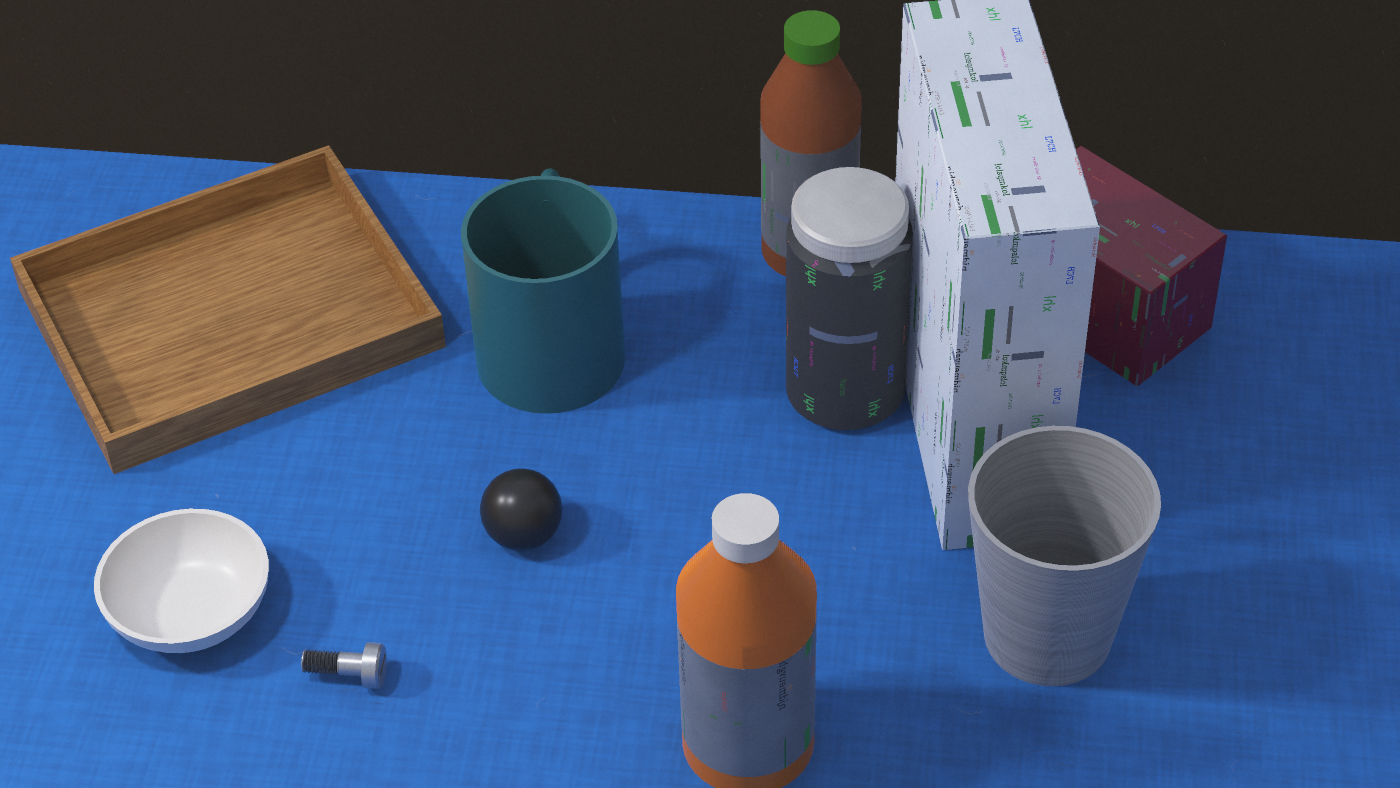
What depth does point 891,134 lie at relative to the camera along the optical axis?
78.16 inches

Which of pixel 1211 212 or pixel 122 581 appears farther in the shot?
pixel 1211 212

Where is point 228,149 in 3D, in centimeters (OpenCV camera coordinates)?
(-37.0, -19.2, 208.3)

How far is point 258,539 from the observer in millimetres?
1358

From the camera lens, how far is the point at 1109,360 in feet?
4.80

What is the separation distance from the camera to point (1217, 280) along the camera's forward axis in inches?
57.42

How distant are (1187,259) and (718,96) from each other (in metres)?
0.63

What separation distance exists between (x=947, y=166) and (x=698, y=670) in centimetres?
26.4

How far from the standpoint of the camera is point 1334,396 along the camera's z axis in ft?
4.76

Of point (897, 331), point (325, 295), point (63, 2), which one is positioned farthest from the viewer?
point (63, 2)

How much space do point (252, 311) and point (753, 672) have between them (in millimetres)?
445

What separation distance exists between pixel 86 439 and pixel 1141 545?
58.1 centimetres

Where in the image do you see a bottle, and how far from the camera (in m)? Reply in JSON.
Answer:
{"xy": [804, 122], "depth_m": 1.437}

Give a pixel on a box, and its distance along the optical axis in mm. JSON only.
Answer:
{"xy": [988, 241], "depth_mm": 1221}

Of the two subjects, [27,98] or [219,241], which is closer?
[219,241]

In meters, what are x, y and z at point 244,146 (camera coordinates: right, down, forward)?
(-0.357, -0.194, 2.078)

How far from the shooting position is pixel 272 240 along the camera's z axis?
1.55 meters

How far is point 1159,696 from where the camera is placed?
1.31m

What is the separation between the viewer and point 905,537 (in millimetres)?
1388
